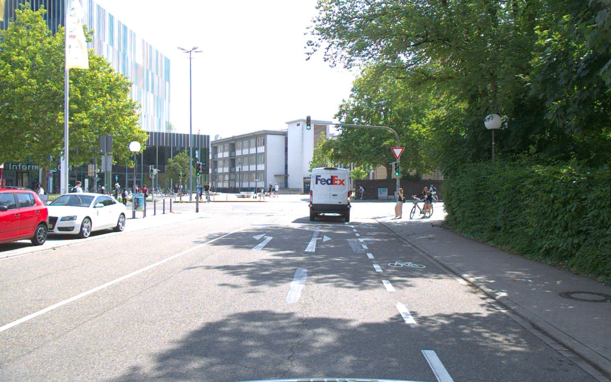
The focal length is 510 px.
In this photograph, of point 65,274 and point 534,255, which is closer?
point 65,274

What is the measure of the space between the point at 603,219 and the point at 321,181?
16472 mm

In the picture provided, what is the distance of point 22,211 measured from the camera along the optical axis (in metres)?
13.5

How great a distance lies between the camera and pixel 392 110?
62.7 m

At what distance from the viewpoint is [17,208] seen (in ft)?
43.9

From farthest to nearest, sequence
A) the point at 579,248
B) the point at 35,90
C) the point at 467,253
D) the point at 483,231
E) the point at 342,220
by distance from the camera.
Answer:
the point at 35,90
the point at 342,220
the point at 483,231
the point at 467,253
the point at 579,248

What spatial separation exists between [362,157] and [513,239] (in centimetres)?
4875

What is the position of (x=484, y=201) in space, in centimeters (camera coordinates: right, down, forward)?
(530, 41, 1568)

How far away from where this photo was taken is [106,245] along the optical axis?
14721 millimetres

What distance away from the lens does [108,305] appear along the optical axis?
22.3 ft

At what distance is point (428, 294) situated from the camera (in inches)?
306

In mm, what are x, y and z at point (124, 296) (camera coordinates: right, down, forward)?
(-2657, 1477, 7356)

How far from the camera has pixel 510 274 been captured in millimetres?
9473

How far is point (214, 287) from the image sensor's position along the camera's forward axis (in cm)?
794

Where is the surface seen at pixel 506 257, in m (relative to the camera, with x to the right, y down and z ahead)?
(4.47, 1.52, 11.71)

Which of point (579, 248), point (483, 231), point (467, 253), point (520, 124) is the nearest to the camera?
point (579, 248)

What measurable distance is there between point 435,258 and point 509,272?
8.26 feet

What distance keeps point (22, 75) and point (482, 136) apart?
24913 mm

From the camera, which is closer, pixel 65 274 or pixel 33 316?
pixel 33 316

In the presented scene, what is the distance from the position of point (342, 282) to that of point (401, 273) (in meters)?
1.65

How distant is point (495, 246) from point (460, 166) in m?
6.40

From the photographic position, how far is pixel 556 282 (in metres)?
8.48

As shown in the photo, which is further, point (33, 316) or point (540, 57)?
point (540, 57)
